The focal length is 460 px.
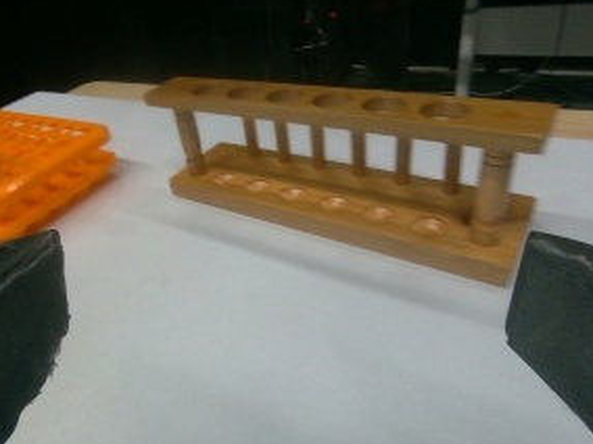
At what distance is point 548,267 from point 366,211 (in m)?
0.208

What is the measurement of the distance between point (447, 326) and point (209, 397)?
0.119 metres

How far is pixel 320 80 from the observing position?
1995 millimetres

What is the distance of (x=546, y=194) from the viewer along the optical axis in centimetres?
30.9

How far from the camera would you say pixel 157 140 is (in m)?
0.446

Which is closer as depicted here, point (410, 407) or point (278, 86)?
point (410, 407)

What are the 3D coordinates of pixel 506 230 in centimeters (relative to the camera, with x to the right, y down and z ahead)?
(11.2, 0.4, 26.1)

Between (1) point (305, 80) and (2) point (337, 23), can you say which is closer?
(1) point (305, 80)

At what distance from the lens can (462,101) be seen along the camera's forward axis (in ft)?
0.767

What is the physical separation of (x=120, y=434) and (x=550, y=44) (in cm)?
170.5

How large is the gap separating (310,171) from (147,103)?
0.410 feet

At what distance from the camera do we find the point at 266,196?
0.312 m

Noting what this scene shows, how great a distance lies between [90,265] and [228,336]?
0.404 feet

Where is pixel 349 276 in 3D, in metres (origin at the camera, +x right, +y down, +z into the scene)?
(0.029, 0.031, 0.264)

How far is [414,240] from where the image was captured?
0.263 meters

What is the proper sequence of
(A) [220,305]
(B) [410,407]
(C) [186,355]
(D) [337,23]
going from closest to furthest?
(B) [410,407] < (C) [186,355] < (A) [220,305] < (D) [337,23]

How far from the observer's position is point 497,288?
0.247 meters

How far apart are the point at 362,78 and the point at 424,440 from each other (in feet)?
7.055

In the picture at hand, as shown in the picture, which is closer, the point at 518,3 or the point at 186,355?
the point at 186,355

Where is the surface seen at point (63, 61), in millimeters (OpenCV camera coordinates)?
(-676, -469, 1241)

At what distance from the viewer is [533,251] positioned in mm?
83

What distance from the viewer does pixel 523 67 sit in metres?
1.997

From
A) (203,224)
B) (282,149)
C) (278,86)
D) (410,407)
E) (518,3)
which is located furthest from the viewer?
(518,3)
